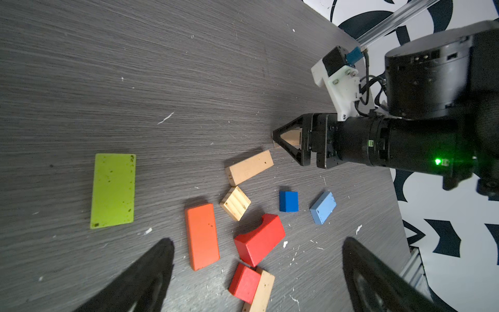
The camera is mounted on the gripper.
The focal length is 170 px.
(1) How far does the hand need to go straight ahead to be even with the dark blue cube at (x=288, y=197)? A rough figure will do. Don't use digits.
Solution: One hundred fifty-four millimetres.
(2) pointing line of jaws within 50 millimetres of the red arch block at (x=255, y=243)
Return a boolean.
Solution: False
(3) Does the orange block at (x=200, y=216) lie left or right of the jaws?
Solution: Left.
(4) After going 40 millimetres forward, am I still short of the orange block at (x=200, y=216)? Return a boolean.
Solution: True
(5) Measure the gap from the fingertips to the lime green block at (x=113, y=194). A rough figure will do. Don't use digits.
Solution: One hundred forty-two millimetres.
(6) how much further does the gripper need to advance to be level with the red arch block at (x=255, y=243)
A rough figure will do. Don't use digits.
Solution: Eighty millimetres.
(7) If the gripper were to line up with the dark blue cube at (x=288, y=197), would it shift left or right?
Solution: Right.
